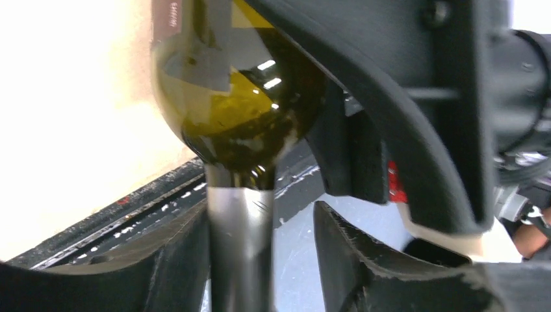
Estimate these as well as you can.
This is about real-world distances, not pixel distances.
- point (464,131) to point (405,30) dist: 3.2 cm.
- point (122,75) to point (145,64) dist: 1.7 cm.
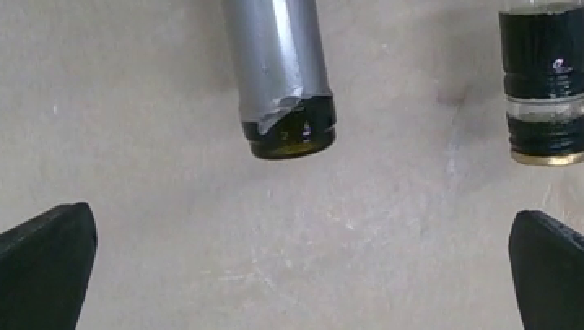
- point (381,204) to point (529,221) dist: 14.7 cm.
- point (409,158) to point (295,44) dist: 9.8 cm.
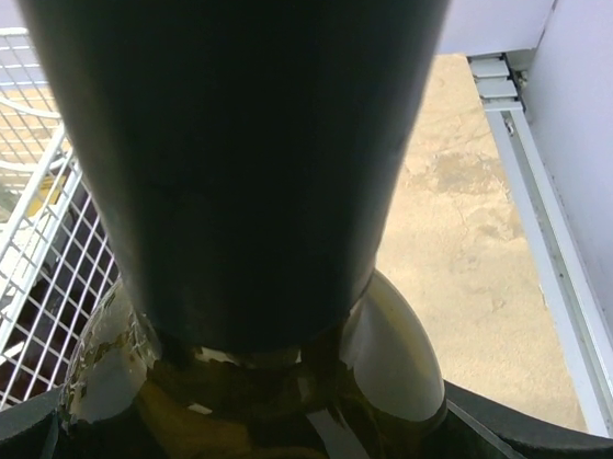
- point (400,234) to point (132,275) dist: 30.1 cm.
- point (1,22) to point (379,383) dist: 50.6 cm.
